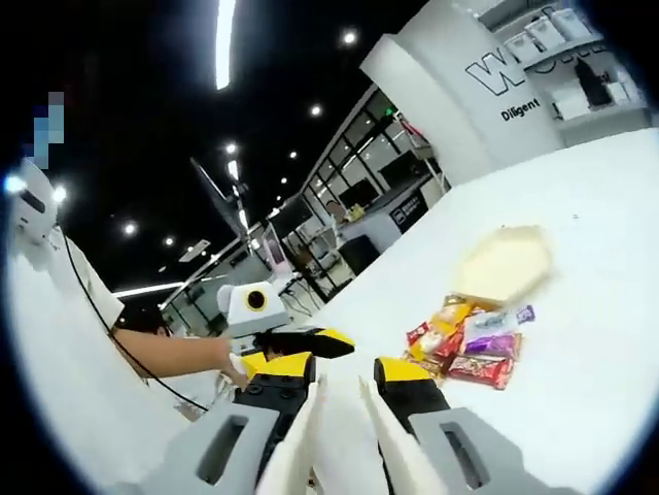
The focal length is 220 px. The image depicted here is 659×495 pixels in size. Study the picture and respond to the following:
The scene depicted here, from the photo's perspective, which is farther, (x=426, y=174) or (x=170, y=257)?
(x=170, y=257)

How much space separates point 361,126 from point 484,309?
431.4 centimetres

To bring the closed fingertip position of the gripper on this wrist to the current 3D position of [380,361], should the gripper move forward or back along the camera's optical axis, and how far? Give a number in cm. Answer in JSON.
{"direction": "back", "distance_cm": 2.8}

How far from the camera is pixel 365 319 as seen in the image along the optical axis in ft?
1.709

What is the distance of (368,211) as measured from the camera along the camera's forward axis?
9.319ft

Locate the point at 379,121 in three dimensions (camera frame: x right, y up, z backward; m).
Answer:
(0.677, 2.468, -3.347)

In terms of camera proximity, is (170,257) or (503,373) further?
(170,257)

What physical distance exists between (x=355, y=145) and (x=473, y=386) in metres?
4.628

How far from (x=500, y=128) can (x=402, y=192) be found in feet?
4.925

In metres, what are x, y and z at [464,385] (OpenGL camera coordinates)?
(0.152, -0.158, -0.205)

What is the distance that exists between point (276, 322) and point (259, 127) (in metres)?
3.653

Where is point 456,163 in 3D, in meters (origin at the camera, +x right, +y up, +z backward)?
(1.376, 1.130, -2.180)

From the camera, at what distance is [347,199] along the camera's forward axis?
3.019 meters

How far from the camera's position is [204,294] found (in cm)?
464.5

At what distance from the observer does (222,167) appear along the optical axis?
3143mm

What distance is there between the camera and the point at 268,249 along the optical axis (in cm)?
108.9

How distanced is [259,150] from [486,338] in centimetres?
426.3

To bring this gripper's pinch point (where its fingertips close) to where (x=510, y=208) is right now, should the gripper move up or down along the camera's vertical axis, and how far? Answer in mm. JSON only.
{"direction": "up", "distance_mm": 193}

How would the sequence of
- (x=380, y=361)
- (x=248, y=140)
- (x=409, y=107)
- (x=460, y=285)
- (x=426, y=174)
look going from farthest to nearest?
(x=248, y=140) > (x=426, y=174) > (x=409, y=107) > (x=460, y=285) > (x=380, y=361)

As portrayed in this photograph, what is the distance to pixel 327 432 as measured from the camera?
25.7 centimetres

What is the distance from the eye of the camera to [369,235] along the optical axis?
276.1 centimetres

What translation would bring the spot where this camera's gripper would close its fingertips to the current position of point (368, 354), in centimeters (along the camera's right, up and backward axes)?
(3.9, -13.1, -26.3)

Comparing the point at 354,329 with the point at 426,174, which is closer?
the point at 354,329

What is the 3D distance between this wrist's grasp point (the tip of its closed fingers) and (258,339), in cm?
16.7

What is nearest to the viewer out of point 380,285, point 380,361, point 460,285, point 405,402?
point 405,402

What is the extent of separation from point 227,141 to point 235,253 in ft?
9.630

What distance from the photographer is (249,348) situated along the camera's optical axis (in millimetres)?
220
